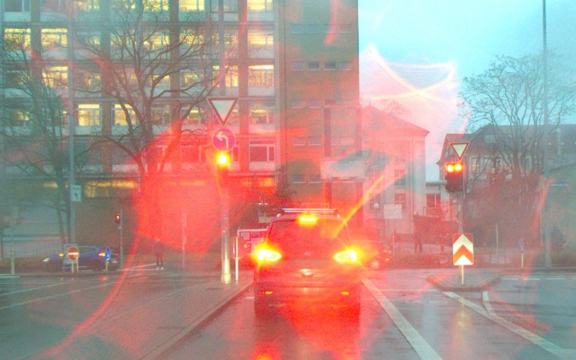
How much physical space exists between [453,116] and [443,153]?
130 inches

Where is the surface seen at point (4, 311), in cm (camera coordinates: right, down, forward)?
(-1202, 533, 3769)

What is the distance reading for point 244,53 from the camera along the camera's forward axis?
22450 millimetres

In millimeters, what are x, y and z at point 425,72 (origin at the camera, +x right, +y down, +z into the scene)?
(3963, -2956, 25100)

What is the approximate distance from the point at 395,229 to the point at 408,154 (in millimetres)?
3780

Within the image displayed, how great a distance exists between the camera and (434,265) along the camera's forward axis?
72.1ft

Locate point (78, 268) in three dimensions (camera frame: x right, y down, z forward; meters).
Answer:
(-9.13, 3.69, 38.73)

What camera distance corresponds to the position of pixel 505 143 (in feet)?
71.4

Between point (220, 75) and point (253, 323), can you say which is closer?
point (253, 323)

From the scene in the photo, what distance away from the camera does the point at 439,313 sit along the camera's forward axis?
21.8 meters

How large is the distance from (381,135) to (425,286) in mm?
3851

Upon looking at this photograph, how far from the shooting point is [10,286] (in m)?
37.9

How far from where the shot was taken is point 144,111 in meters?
22.3

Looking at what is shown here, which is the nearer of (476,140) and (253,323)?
(253,323)

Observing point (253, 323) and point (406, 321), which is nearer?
point (253, 323)

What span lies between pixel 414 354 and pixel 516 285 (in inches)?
121

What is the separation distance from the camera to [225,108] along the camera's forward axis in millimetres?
22541

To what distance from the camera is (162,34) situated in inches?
870

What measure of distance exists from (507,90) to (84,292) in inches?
913

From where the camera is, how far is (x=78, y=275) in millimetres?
38622

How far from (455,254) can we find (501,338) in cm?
232
